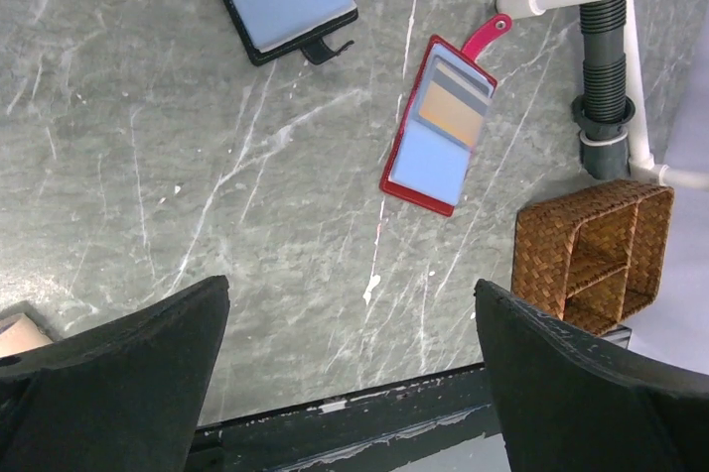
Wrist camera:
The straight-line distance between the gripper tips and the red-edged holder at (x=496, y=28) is 37.5 centimetres.
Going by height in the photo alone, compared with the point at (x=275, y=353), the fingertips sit higher.
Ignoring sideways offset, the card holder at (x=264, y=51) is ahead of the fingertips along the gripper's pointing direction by 23.0 centimetres.
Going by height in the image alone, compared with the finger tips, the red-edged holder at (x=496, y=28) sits higher.
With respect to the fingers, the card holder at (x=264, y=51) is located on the left.
